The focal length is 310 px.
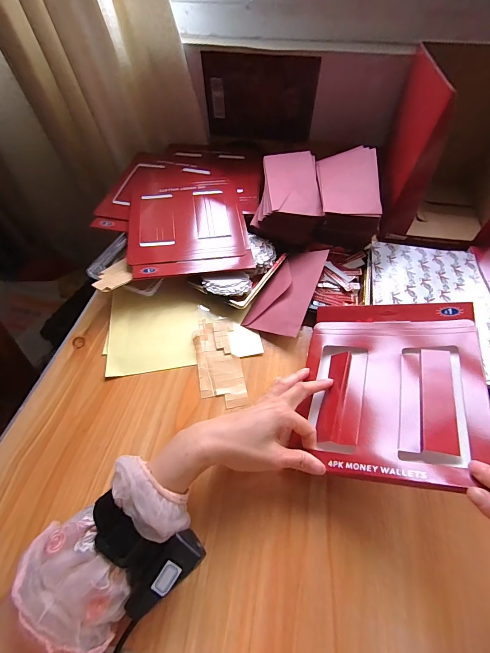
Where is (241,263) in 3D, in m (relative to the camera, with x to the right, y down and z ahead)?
(-0.006, -0.106, 0.520)

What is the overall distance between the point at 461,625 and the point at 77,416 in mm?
452

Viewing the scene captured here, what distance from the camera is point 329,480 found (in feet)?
1.153

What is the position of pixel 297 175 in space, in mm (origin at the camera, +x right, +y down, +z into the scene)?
(97, -282, 580)

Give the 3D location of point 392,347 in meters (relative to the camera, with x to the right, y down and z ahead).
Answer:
(0.188, 0.027, 0.395)

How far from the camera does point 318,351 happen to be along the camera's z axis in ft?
1.418

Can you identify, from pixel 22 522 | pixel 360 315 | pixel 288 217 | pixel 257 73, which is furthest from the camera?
pixel 257 73

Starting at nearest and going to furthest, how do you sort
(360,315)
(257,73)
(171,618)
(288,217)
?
(171,618)
(360,315)
(288,217)
(257,73)

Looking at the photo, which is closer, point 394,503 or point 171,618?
point 171,618

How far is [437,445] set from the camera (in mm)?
291

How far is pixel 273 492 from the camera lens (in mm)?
345

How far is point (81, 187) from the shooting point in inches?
31.42

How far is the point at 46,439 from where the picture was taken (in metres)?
0.376

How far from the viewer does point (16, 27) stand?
1.836 feet

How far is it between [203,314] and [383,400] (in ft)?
0.920

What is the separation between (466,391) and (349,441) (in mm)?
129

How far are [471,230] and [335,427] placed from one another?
0.511 meters

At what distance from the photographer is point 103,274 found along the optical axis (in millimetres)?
488

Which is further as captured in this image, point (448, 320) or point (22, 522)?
point (448, 320)

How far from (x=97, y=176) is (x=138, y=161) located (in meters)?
0.150

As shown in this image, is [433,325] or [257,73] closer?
[433,325]

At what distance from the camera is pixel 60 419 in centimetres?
38.9

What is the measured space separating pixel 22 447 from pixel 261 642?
1.072 feet
